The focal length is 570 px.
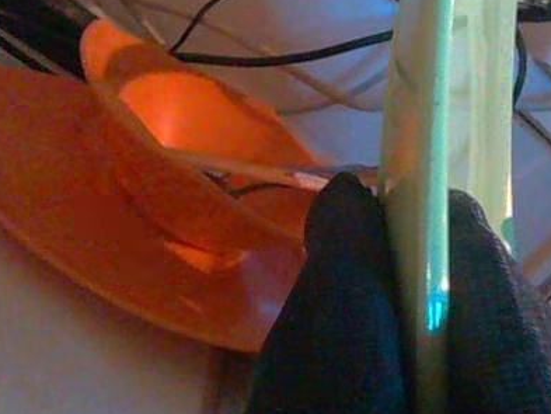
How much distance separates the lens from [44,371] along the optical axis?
0.207 metres

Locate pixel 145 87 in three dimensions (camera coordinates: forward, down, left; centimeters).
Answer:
(36.7, -7.5, 8.2)

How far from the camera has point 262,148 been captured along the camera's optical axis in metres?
0.403

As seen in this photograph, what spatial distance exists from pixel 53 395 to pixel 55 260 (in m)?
0.054

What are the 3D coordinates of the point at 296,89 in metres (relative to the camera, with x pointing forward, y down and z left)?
(0.463, -0.096, -0.018)

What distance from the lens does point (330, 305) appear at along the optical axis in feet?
0.204

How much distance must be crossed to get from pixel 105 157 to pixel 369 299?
0.270 m

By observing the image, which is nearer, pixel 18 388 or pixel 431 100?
pixel 431 100

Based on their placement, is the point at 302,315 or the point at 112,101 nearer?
the point at 302,315

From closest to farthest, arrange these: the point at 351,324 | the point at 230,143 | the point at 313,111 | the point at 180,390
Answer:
the point at 351,324 → the point at 180,390 → the point at 230,143 → the point at 313,111

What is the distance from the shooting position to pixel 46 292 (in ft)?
0.758

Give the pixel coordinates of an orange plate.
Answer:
(63, 215)

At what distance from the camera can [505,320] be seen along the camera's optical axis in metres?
0.060

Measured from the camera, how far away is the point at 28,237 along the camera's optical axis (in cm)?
23.4

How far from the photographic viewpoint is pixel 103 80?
28.7 centimetres

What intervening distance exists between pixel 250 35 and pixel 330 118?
9.5 centimetres

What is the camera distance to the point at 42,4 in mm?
400
